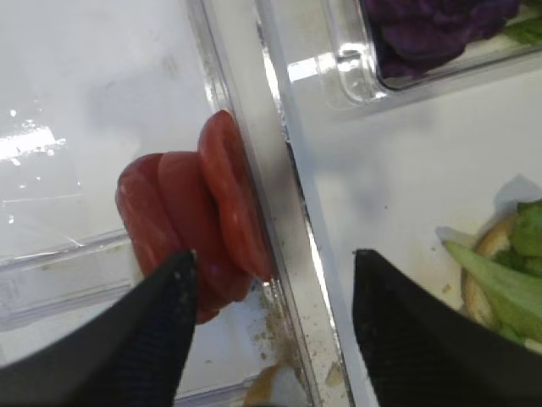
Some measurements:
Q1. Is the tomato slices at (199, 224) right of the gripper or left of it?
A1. Left.

